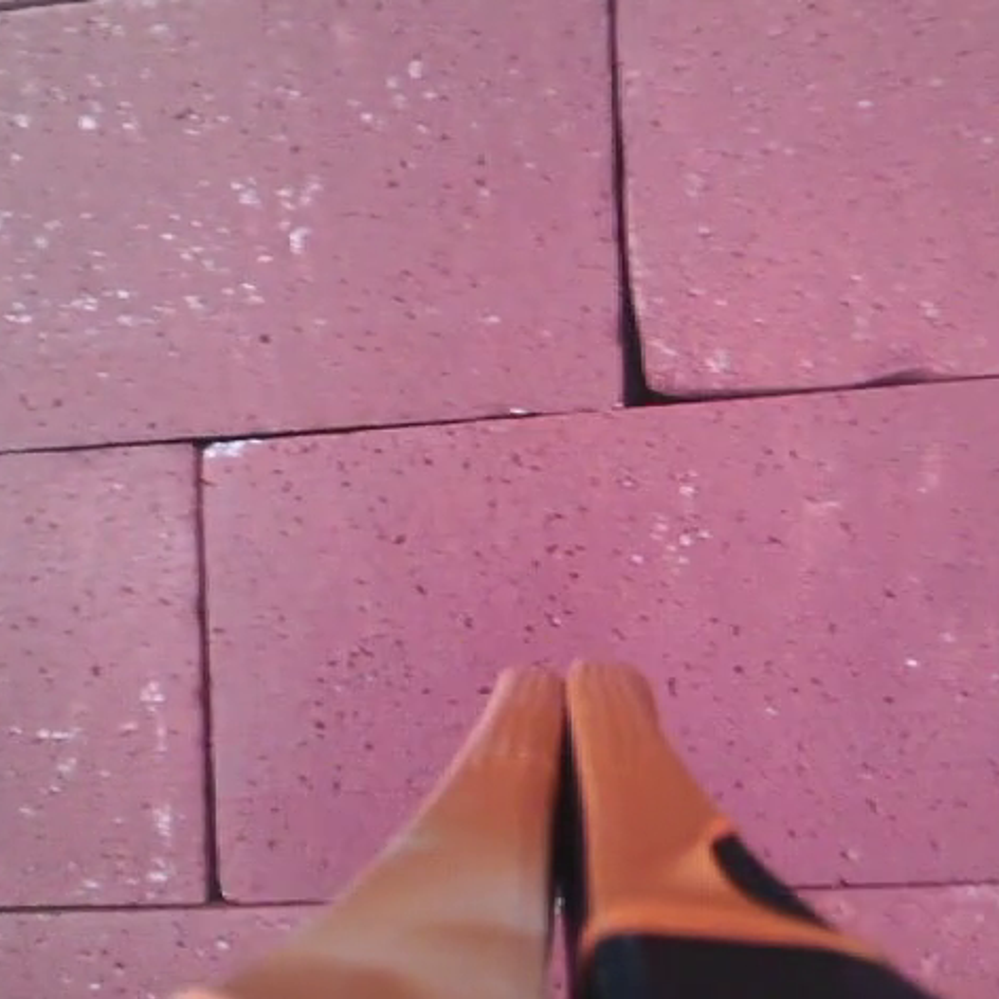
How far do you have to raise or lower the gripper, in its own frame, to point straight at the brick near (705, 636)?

5.7 cm down

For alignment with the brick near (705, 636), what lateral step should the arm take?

3.4 cm to the right

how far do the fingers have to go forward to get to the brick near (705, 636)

12.3 cm

